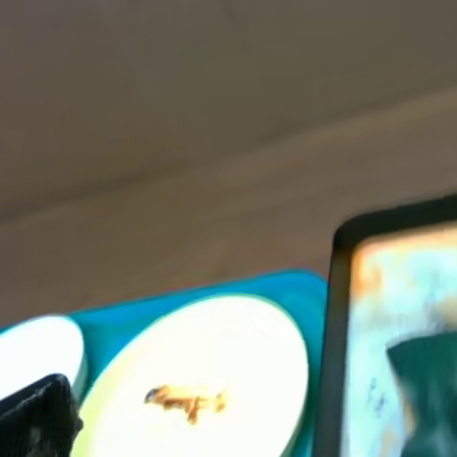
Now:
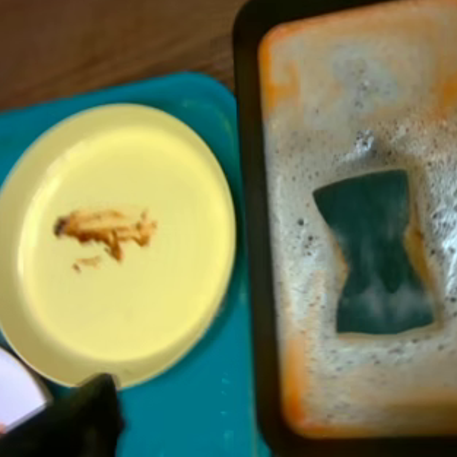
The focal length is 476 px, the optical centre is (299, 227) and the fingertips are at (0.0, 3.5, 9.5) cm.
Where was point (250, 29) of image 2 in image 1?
[347, 239]
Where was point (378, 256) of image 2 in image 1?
[447, 403]
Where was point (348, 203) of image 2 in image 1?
[417, 354]
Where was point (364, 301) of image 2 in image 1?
[430, 443]
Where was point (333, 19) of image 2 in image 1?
[413, 233]
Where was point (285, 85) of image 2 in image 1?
[371, 281]
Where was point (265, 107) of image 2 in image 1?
[352, 295]
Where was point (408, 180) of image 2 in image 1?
out of view
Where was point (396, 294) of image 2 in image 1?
out of view
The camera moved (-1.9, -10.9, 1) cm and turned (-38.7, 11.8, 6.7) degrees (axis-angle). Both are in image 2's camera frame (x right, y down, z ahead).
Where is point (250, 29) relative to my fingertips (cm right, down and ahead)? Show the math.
Match in image 1: (347, 239)
Lens distortion: small
Without the rotation = (347, 239) rotated by (38.7, -11.8, -6.7) degrees = (222, -137)
Disparity in y = -137 - 29 = -166 px
Pixels from centre = -137 - 227 = -364 px
Depth = (focal length * move down - pixels from centre * move ahead) / disparity = (476 * (-10.9) - (-364) * 1) / (-166) = (-5188.4 - (-364)) / (-166) = -4824.4 / (-166) = 29.1 cm
Right of the camera = (x - centre x) * depth / focal length = (250 - 299) * 29.1 / 476 = -3.0 cm
Down from the camera = (y - centre y) * depth / focal length = (29 - 227) * 29.1 / 476 = -12.1 cm
From the fingertips = (right, down, depth) - fingertips = (-3.0, -12.1, 29.1) - (0.0, 3.5, 9.5) = (-3.0, -15.6, 19.6) cm
Is that point where the fingertips would close? no
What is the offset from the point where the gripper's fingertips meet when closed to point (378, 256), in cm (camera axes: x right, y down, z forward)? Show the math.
Match in image 1: (447, 403)
Lens distortion: small
Without the rotation = (447, 403) rotated by (38.7, -11.8, -6.7) degrees = (341, 55)
Disparity in y = 55 - 256 = -201 px
Pixels from centre = 55 - 227 = -172 px
Depth = (focal length * move down - pixels from centre * move ahead) / disparity = (476 * (-10.9) - (-172) * 1) / (-201) = (-5188.4 - (-172)) / (-201) = -5016.4 / (-201) = 25.0 cm
Right of the camera = (x - centre x) * depth / focal length = (378 - 299) * 25.0 / 476 = 4.1 cm
Down from the camera = (y - centre y) * depth / focal length = (256 - 227) * 25.0 / 476 = 1.5 cm
From the fingertips = (right, down, depth) - fingertips = (4.1, 1.5, 25.0) - (0.0, 3.5, 9.5) = (4.1, -2.0, 15.5) cm
Is that point where the fingertips would close? no
